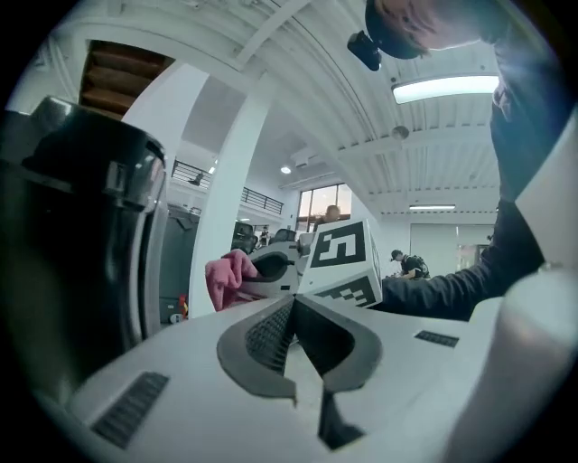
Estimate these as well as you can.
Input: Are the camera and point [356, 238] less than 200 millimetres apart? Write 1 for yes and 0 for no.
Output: 1
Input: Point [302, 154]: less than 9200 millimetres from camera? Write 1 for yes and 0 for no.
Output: 1
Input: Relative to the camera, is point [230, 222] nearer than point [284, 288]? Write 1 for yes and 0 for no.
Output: 0
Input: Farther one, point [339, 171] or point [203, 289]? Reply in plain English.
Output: Farther: point [339, 171]
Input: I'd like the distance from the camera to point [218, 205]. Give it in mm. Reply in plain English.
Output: Maybe 809 millimetres.
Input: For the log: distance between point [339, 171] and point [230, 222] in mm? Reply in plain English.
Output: Estimated: 2219 millimetres.
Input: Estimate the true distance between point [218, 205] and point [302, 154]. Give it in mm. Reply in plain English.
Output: Estimated: 5582 millimetres.
